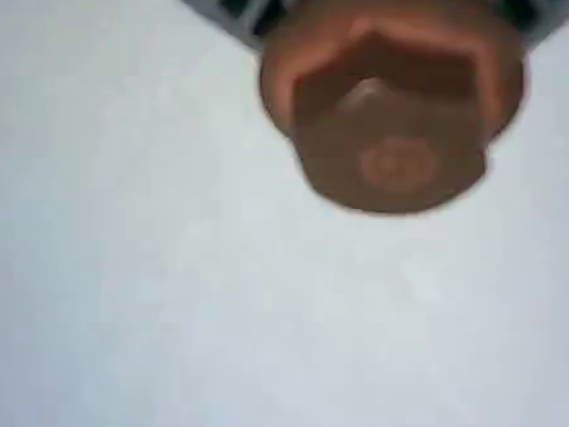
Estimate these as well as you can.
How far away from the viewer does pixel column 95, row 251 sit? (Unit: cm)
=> 24.0 centimeters.
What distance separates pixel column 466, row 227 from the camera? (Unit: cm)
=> 23.7 centimeters.
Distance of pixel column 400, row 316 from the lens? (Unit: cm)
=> 25.4 centimeters.
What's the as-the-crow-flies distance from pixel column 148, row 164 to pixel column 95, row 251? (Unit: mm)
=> 47 millimeters.
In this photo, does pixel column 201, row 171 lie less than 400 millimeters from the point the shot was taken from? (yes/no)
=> Yes.
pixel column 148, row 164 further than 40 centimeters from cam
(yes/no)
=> No.
